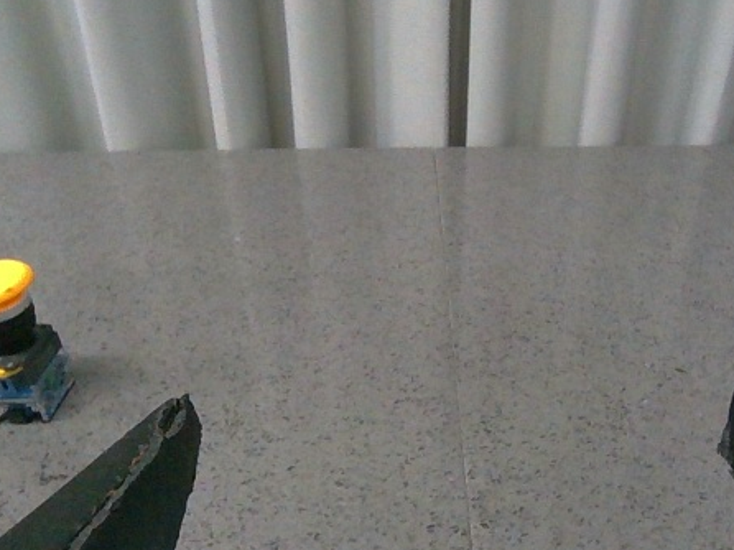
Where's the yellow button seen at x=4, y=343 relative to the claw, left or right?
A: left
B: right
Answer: A
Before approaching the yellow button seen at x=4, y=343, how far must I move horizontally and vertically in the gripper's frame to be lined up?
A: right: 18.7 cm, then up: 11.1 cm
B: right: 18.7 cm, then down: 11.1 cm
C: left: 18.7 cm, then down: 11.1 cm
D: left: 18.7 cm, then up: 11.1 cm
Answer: C
